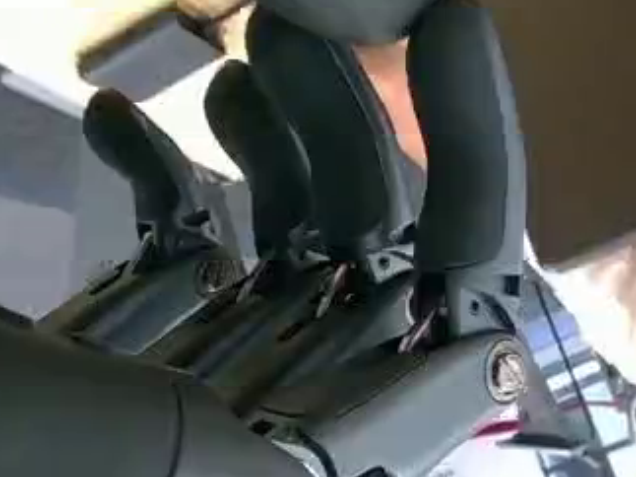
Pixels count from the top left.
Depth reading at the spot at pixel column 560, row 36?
30.2 cm.
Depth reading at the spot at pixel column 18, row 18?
47.7 cm.
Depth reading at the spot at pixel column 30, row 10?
47.2 cm.
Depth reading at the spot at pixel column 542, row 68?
29.9 cm.
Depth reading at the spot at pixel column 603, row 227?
25.7 cm.
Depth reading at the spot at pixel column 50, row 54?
51.4 cm.
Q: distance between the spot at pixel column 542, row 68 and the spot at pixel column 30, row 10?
29.5 cm.
